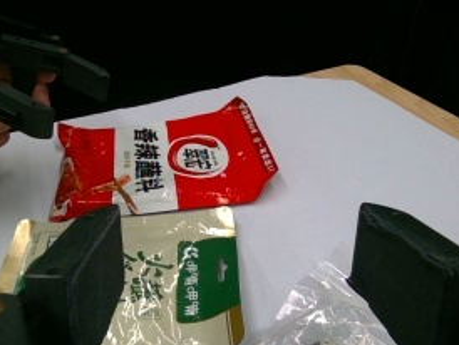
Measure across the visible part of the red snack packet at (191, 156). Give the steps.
True span: about 20.5 cm
Opposite edges: (60, 172), (266, 147)
Span in the image = sqrt((266 - 60)^2 + (172 - 147)^2) = 208 px
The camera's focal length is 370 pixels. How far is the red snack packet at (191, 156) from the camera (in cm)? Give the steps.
Distance from the camera = focal length * true span / span in the image = 370 * 20.5 / 208 = 36.5 cm
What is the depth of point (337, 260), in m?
0.281
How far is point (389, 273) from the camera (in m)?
0.085
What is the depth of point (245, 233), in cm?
31.1
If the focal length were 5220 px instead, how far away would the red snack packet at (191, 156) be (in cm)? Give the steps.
Distance from the camera = focal length * true span / span in the image = 5220 * 20.5 / 208 = 514.5 cm
